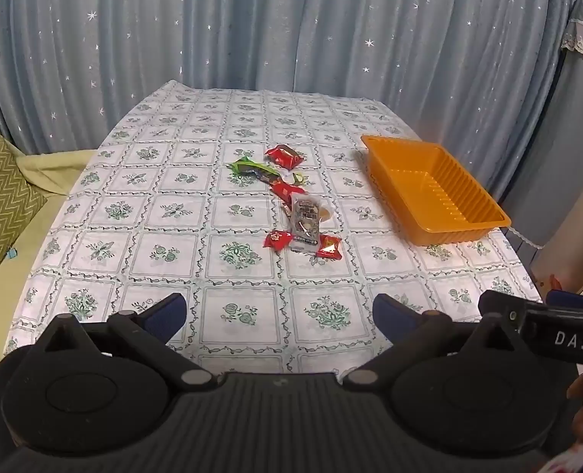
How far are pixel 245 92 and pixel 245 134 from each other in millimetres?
335

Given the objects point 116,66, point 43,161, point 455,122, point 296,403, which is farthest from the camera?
point 455,122

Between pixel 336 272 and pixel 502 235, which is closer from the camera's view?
pixel 336 272

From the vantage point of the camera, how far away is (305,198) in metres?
0.40

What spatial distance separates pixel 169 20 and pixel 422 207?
92.1 cm

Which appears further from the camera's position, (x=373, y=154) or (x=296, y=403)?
(x=373, y=154)

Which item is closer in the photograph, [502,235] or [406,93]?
[502,235]

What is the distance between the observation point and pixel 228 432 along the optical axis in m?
0.04

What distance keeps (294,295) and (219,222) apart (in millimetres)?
157

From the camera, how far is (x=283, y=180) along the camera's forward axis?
454mm

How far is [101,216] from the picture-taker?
1.252 ft

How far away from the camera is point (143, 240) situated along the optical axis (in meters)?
0.36

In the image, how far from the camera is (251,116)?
68.6cm

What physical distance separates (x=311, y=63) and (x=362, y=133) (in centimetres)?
39.0

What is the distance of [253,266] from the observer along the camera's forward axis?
0.36 m

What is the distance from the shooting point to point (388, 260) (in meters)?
0.39

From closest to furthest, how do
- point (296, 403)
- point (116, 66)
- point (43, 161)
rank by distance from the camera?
point (296, 403) → point (116, 66) → point (43, 161)

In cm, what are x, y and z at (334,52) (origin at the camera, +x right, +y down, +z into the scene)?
(16.1, -65.2, 85.4)

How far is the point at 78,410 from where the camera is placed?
0.04 meters

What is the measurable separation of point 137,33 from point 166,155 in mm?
596

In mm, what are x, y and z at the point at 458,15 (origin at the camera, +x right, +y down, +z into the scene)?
(651, -828, 693)

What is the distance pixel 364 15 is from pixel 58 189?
1.34 m

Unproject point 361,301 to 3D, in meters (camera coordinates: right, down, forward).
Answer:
(0.086, 0.081, 0.339)
